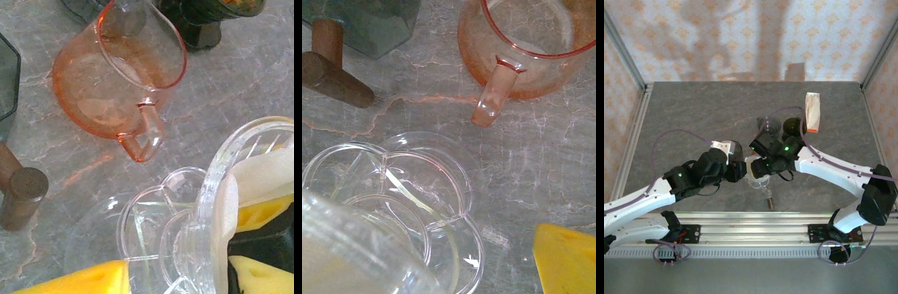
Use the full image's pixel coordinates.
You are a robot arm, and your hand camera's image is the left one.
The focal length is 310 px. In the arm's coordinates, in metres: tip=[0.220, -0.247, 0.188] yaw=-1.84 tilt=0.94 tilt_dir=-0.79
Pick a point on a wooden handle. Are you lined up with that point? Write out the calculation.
Wooden handle: pixel (14, 186)
Where the gripper would land if lowered straight down: (47, 268)
Offset right in the picture ≈ -0.040 m
Offset up in the picture ≈ 0.040 m
Picture right, in the arm's axes = (cos(yaw), sin(yaw)) = (cos(-1.84), sin(-1.84)) = (-0.266, -0.964)
Picture up, in the arm's axes = (-sin(yaw), cos(yaw)) = (0.964, -0.266)
Move = offset right · picture right + offset up · picture up = -0.040 · (-0.266, -0.964) + 0.040 · (0.964, -0.266) = (0.049, 0.028) m
New position = tip + move = (0.220, -0.247) + (0.049, 0.028) = (0.269, -0.219) m
Distance to move = √(0.049² + 0.028²) = 0.056 m
Lined up (within 0.02 m)? 0.056 ≥ 0.02, so no
